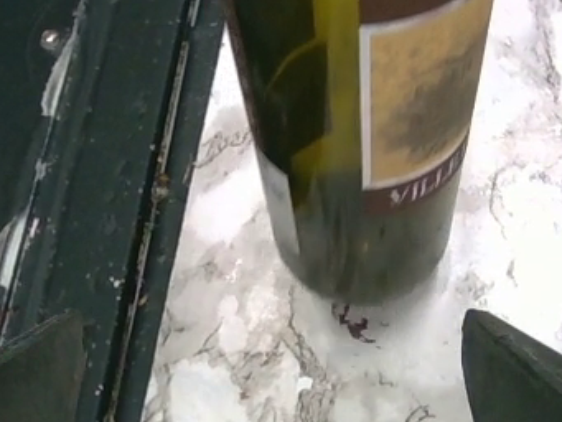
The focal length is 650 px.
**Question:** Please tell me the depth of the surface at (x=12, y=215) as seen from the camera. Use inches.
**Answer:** 13.5 in

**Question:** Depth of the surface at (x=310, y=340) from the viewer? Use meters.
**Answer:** 0.289 m

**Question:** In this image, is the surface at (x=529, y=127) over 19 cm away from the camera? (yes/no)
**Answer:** yes

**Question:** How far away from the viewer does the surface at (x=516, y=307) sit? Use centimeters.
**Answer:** 27.5 cm

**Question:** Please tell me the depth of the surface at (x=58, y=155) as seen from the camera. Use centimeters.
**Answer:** 35.3 cm

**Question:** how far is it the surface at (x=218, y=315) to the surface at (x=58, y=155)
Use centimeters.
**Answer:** 13.0 cm

